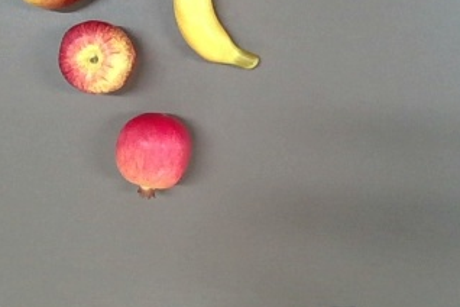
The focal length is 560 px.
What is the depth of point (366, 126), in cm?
59.6
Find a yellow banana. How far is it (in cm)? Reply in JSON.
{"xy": [203, 31], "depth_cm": 56.0}
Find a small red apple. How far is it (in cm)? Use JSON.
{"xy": [97, 49], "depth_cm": 54.2}
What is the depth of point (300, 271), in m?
0.63
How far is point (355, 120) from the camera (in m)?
0.60
